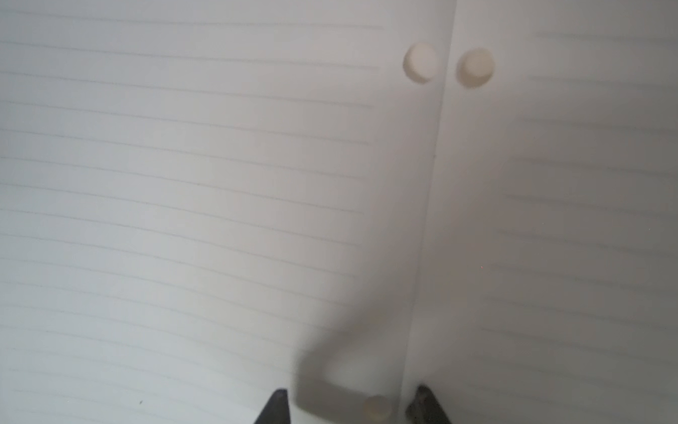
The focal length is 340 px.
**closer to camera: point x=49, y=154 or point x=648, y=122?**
point x=648, y=122

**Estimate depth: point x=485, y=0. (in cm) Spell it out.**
seven centimetres

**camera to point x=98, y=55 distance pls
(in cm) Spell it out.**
ten centimetres

